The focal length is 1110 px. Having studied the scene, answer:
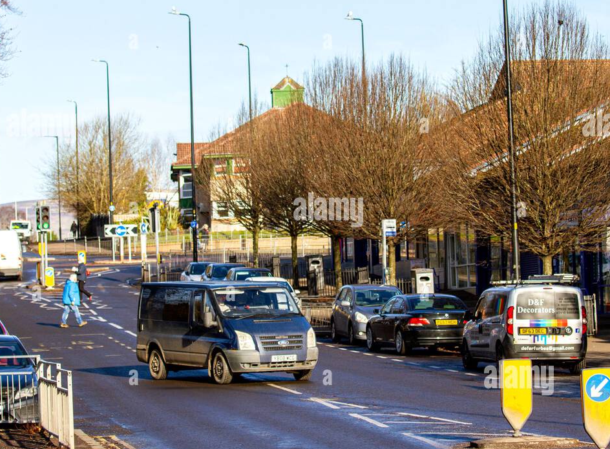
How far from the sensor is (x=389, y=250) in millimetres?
44647

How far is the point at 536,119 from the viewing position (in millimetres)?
32039

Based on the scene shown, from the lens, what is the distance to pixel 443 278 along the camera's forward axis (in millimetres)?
51875

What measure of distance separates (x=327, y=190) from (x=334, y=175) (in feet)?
2.79

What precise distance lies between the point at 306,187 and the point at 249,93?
1247cm

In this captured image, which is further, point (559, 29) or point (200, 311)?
point (559, 29)

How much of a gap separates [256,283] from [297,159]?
91.5ft

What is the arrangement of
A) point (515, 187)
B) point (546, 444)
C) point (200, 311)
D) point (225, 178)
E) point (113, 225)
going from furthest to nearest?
point (113, 225)
point (225, 178)
point (515, 187)
point (200, 311)
point (546, 444)

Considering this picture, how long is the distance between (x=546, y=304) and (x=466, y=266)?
2679 cm

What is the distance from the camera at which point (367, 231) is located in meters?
43.5

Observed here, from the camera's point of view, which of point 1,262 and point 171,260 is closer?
point 1,262

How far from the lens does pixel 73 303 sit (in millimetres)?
37229

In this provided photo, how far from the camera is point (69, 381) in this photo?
44.6ft

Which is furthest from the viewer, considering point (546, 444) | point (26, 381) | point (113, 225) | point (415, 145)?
point (113, 225)

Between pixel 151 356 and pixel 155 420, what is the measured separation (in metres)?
6.63

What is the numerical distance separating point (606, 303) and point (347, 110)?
518 inches

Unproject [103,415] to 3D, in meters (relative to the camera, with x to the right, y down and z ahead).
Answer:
(-3.24, 3.08, 17.90)

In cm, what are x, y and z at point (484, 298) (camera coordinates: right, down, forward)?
(387, 160, 2381)

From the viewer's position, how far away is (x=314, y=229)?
166ft

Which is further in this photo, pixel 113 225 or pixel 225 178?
pixel 113 225

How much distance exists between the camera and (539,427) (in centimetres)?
1504

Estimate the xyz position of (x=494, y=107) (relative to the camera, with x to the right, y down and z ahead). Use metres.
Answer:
(5.62, -3.46, 32.85)

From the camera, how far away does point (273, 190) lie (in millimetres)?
51539
